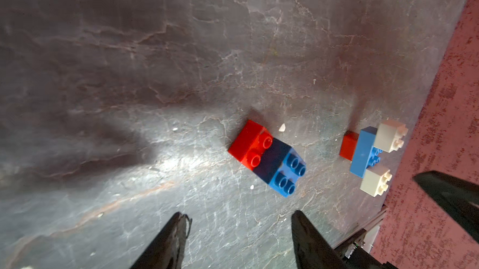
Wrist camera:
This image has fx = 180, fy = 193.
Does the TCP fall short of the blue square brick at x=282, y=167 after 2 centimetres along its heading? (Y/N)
Y
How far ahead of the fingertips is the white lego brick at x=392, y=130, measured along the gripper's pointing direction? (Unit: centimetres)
13.2 centimetres
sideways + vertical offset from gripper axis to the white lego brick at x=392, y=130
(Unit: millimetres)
right: 191 millimetres, then down: 27 millimetres
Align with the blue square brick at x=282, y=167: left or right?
right
